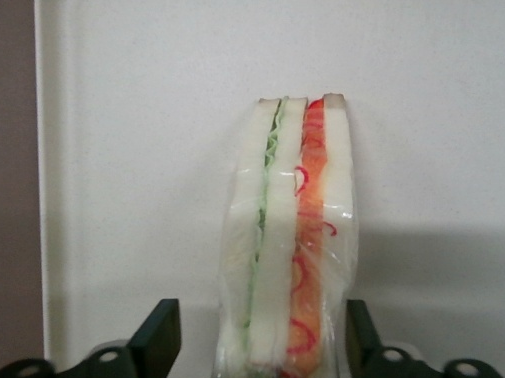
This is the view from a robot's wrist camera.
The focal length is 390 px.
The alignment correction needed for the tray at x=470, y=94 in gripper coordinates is 11 centimeters right and 9 centimeters up.
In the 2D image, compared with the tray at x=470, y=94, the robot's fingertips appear lower.
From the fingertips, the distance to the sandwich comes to 4 centimeters.
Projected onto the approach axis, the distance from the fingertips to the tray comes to 6 centimeters.
